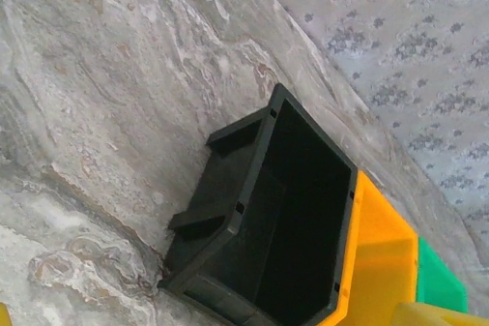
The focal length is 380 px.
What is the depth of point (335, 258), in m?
0.30
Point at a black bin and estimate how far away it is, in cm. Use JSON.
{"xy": [254, 257], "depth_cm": 35.1}
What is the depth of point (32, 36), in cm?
27.0
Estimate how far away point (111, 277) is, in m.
0.27
